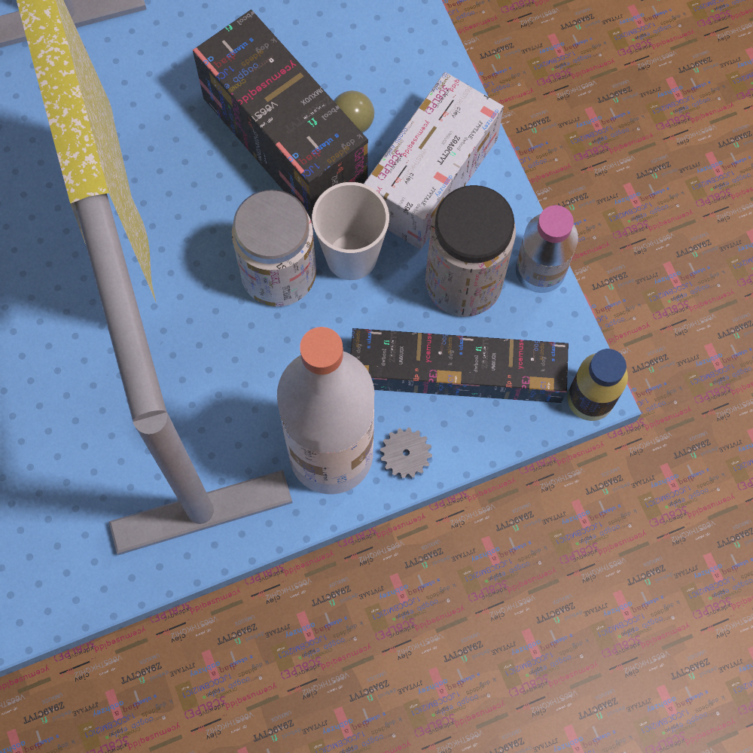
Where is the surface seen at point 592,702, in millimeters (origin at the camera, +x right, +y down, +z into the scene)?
(326, 492, 2111)

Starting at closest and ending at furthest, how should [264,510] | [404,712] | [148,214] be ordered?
[264,510], [148,214], [404,712]

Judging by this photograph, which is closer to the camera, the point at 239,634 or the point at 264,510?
the point at 264,510

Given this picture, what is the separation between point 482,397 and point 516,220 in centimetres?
18.1

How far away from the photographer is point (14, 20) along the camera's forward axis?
1.38 m

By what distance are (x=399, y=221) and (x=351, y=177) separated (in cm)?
6.2

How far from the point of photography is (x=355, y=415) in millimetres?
1069

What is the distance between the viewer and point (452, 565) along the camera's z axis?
2.17 metres

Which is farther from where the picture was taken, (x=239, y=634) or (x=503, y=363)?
(x=239, y=634)

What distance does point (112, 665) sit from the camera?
2.12 m

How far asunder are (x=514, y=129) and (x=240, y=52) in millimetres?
1178

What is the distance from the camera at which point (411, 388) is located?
1.27 metres

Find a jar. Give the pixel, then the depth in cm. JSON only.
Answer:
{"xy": [469, 250], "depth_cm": 117.2}

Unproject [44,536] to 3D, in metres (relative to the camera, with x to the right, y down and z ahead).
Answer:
(-0.294, 0.142, 1.242)

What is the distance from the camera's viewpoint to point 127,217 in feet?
3.63

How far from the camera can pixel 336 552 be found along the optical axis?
7.139 ft

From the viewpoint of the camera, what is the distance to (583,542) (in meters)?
2.18

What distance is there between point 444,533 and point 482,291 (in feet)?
3.27
